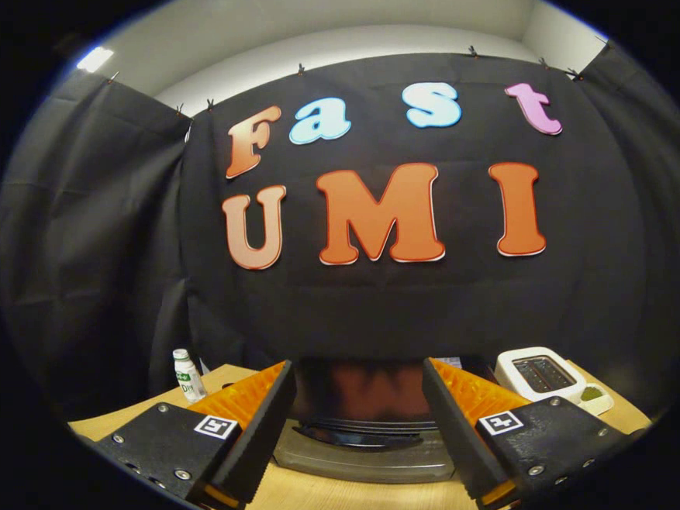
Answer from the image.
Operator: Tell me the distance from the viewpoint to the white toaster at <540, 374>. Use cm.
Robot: 26.0 centimetres or so.
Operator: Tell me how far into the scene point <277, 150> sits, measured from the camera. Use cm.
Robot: Its depth is about 76.2 centimetres.
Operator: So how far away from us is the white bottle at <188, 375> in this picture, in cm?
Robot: Estimated at 38.7 centimetres.
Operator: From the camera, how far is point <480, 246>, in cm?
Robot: Close to 57.0 centimetres.
